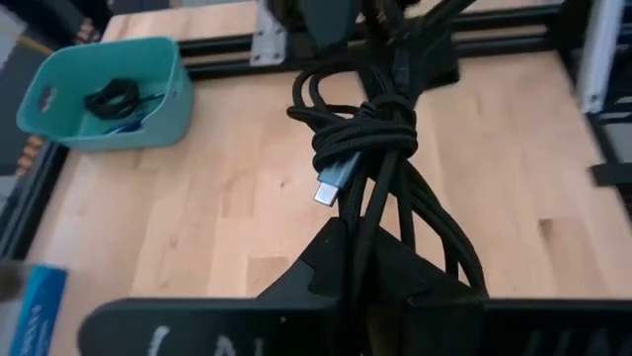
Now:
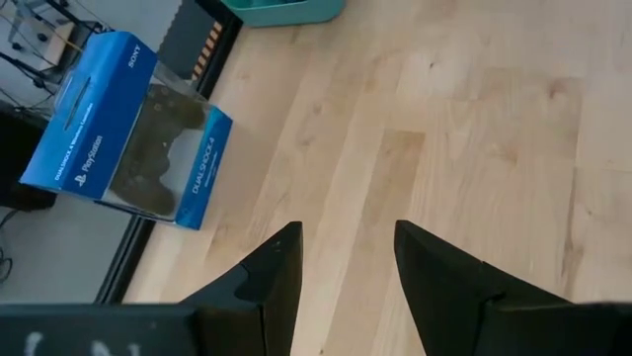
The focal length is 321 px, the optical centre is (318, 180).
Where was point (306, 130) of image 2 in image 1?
[164, 269]
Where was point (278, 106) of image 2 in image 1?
[127, 244]
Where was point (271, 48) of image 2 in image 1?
[110, 176]
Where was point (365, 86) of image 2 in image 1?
[222, 212]
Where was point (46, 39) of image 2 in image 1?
out of view
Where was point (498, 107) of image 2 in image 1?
hidden
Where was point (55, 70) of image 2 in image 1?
out of view
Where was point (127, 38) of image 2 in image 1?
out of view
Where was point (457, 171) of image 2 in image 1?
hidden
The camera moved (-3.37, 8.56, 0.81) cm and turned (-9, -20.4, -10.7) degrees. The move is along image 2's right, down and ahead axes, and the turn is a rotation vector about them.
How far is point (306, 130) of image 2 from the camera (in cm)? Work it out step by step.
Same point in image 1: (164, 269)
Lens distortion: small
Corrected for the turn = (164, 269) rotated by (9, 20.4, 10.7) degrees = (283, 194)
Disparity in y = 194 − 130 = 64 px
Pixels from centre = 194 − 180 = 14 px
Depth = (focal length × move down − pixels from centre × move ahead) ÷ disparity = (321 × 8.56 − 14 × 0.81) ÷ 64 = (2747.76 − 11.34) ÷ 64 = 2736.42 ÷ 64 = 42.8 cm
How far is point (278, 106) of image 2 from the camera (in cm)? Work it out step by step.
Same point in image 1: (127, 244)
Lens distortion: small
Corrected for the turn = (127, 244) rotated by (9, 20.4, 10.7) degrees = (257, 166)
Disparity in y = 166 − 106 = 60 px
Pixels from centre = 166 − 180 = -14 px
Depth = (focal length × move down − pixels from centre × move ahead) ÷ disparity = (321 × 8.56 − (-14) × 0.81) ÷ 60 = (2747.76 − (-11.34)) ÷ 60 = 2759.1 ÷ 60 = 46.0 cm
